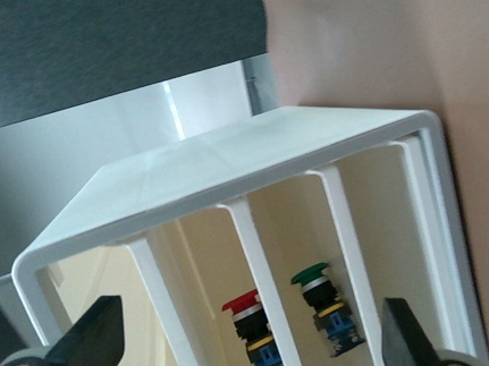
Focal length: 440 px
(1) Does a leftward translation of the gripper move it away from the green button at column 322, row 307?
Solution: Yes
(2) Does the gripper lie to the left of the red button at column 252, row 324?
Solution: No
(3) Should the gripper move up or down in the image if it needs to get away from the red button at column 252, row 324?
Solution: Up
